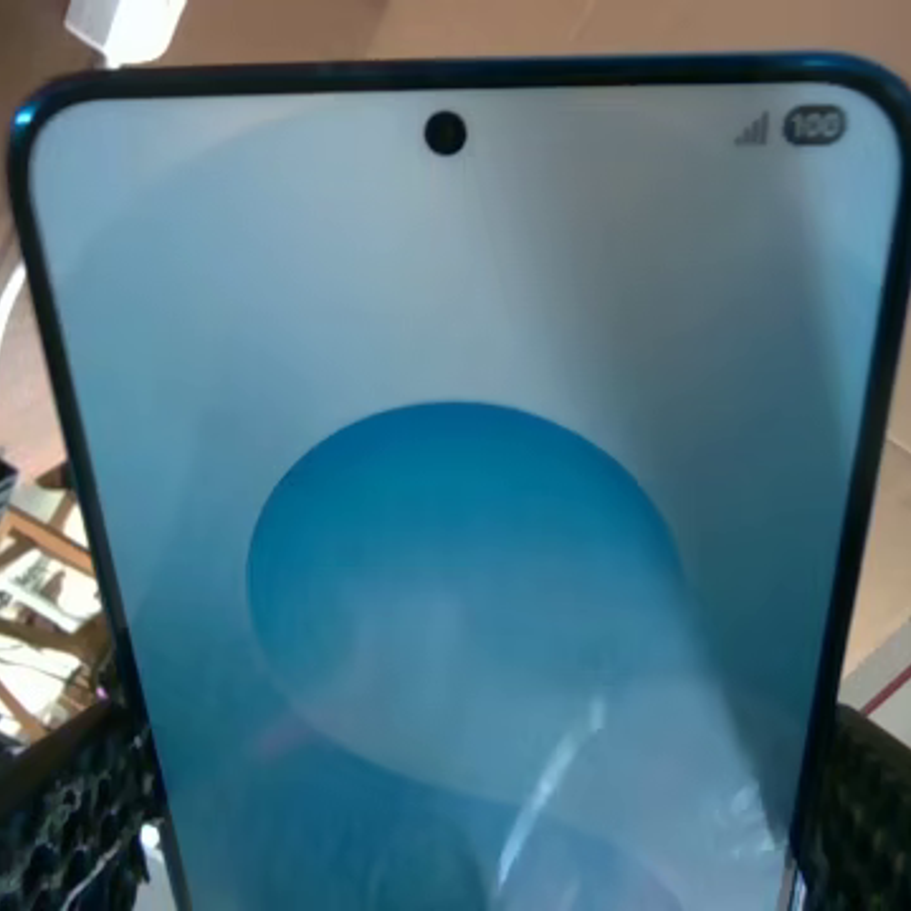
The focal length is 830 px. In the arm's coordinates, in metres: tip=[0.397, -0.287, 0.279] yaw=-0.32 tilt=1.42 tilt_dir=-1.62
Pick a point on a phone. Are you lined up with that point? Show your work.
Phone: at (466, 456)
Spot straight below the gripper: (473, 746)
Gap right in the image: about 0.031 m
Gap up in the image: about 0.012 m
Image right, in the arm's axes = (cos(yaw), sin(yaw)) = (cos(-0.32), sin(-0.32)) = (0.949, -0.315)
Image up, in the arm's axes = (-sin(yaw), cos(yaw)) = (0.315, 0.949)
Move = gap right * image right + gap up * image up = 0.031 * (0.949, -0.315) + 0.012 * (0.315, 0.949) = (0.033, 0.002) m
New position = tip + move = (0.397, -0.287) + (0.033, 0.002) = (0.430, -0.285) m
Distance to move = sqrt(0.033^2 + 0.002^2) = 0.033 m
Lined up (within 0.02 m)? 0.033 >= 0.02, so no
